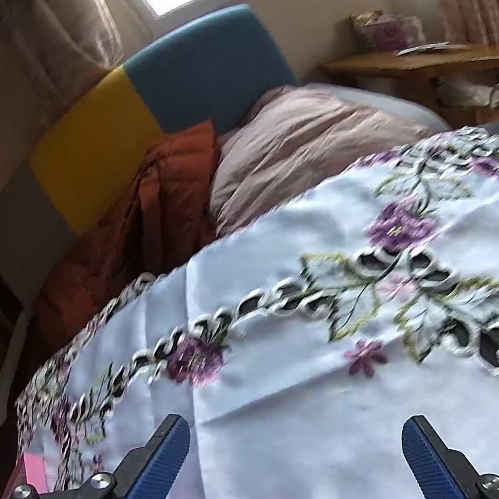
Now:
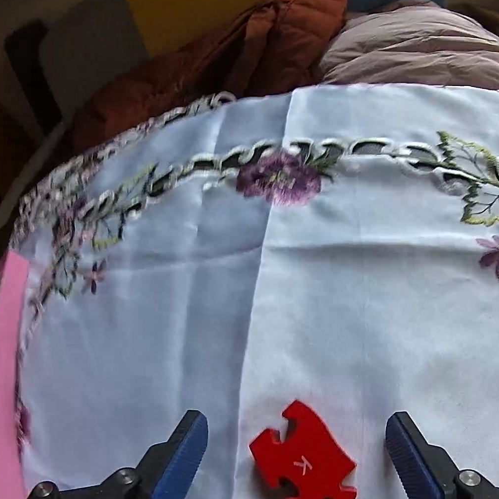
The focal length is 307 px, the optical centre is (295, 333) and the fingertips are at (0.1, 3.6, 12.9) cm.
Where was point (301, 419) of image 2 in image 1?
out of view
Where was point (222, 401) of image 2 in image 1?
out of view
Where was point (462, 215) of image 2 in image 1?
[329, 335]
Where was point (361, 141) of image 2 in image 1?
[243, 301]
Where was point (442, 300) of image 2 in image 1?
[326, 418]
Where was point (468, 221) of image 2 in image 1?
[335, 338]
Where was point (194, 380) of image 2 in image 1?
out of view
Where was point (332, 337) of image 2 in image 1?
[256, 475]
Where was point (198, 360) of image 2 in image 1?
out of view
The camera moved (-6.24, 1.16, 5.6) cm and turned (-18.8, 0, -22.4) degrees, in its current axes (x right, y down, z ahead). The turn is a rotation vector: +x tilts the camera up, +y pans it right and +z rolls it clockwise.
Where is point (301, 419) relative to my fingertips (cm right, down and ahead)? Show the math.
In image 1: out of view, so can't triangulate
Depth ≈ 11.8 cm
Right of the camera = (x - centre x) · depth / focal length = (301 - 295) · 11.8 / 307 = 0.2 cm
Down from the camera = (y - centre y) · depth / focal length = (419 - 333) · 11.8 / 307 = 3.3 cm
From the fingertips = (right, down, depth) - fingertips = (0.2, 3.3, 11.8) - (0.1, 3.6, 12.9) = (0.1, -0.3, -1.1) cm
Between the fingers? yes
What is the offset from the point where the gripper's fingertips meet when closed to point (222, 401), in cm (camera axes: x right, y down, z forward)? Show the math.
In image 1: out of view, so can't triangulate
Depth ≈ 14.0 cm
Right of the camera ≈ -3.5 cm
Down from the camera ≈ 3.2 cm
From the fingertips = (right, down, depth) - fingertips = (-3.5, 3.2, 14.0) - (0.1, 3.6, 12.9) = (-3.6, -0.4, 1.1) cm
Between the fingers? maybe
